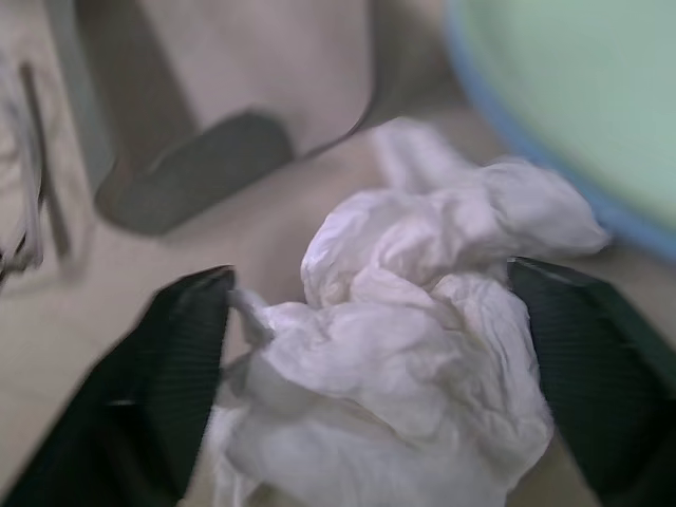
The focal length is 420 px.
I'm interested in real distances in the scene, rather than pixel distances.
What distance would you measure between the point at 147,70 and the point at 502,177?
0.432 feet

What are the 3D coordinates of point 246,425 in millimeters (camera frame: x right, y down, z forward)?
(-17, 34, 83)

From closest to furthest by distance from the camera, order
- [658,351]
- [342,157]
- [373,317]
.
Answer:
[658,351]
[373,317]
[342,157]

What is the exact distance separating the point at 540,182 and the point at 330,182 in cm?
6.1

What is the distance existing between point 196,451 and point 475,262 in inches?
2.77

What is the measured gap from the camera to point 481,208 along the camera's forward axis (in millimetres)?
96

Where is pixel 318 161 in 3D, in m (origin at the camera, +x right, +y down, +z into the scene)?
(-0.005, -0.030, 0.137)

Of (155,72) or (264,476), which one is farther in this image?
(155,72)

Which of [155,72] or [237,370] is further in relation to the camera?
[155,72]

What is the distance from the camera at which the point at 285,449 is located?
8.0 cm

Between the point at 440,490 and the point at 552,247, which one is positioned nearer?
the point at 440,490

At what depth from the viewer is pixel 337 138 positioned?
0.457ft

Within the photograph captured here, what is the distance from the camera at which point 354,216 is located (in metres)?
0.097

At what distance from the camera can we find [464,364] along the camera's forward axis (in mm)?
82

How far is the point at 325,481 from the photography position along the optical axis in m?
0.077

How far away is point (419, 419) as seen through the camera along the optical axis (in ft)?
0.251

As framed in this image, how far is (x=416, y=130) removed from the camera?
0.381 ft

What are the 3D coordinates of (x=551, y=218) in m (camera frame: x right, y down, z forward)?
(0.049, -0.008, 0.093)

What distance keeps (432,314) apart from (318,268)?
0.027 meters

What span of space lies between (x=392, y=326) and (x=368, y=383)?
0.040 ft

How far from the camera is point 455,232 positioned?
3.77 inches

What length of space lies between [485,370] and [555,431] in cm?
1.7

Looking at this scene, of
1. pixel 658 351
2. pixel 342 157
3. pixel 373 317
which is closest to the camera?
pixel 658 351
